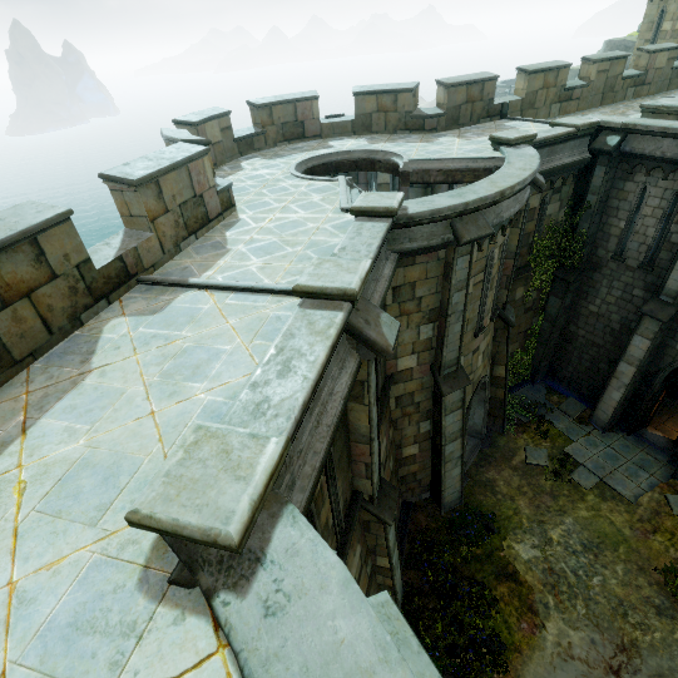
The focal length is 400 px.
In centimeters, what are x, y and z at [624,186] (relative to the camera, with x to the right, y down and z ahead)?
(949, -505, 1362)

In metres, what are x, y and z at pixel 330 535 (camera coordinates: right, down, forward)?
(-0.15, 3.33, 6.61)

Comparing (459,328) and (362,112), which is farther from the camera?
(362,112)

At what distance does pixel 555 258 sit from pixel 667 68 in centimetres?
1222

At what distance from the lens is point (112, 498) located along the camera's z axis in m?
3.40

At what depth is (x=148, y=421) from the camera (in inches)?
162

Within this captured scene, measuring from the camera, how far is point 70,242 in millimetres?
5558

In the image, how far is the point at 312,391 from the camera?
165 inches

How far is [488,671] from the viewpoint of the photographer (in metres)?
9.93

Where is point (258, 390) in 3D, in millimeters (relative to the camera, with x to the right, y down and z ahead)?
(-835, 540, 4141)

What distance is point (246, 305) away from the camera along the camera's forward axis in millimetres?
5924

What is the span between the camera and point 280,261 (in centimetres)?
707

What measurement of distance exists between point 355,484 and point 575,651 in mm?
8279

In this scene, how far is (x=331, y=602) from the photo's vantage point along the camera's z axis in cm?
248

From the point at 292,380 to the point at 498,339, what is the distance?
455 inches

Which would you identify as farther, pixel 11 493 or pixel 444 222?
pixel 444 222

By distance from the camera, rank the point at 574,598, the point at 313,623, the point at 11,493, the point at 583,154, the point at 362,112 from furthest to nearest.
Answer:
1. the point at 362,112
2. the point at 583,154
3. the point at 574,598
4. the point at 11,493
5. the point at 313,623

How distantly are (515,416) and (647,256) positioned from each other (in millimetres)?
7435

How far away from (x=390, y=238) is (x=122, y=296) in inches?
203

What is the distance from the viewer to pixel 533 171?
9.71 metres

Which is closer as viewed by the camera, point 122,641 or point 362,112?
point 122,641

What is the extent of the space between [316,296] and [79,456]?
323 centimetres

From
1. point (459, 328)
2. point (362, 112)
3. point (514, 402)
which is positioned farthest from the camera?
point (514, 402)
